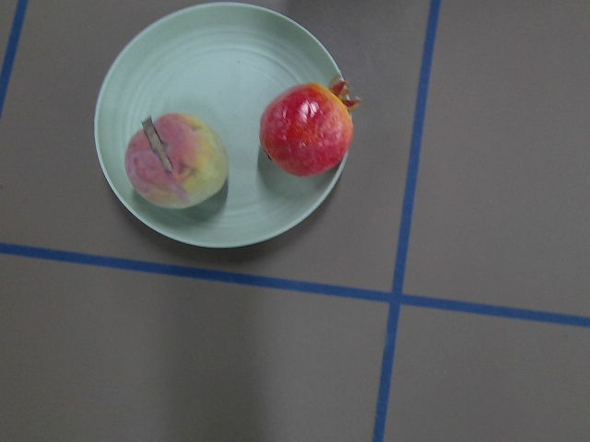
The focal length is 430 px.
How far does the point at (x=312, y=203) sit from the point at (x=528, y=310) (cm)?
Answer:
23.4
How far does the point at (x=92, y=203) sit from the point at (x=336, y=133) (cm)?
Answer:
23.5
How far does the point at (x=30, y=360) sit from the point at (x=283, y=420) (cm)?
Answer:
23.6
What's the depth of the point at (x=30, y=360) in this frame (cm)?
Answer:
38.5
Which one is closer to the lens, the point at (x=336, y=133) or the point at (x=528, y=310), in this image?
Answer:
point at (x=336, y=133)
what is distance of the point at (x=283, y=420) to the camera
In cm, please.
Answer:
39.1
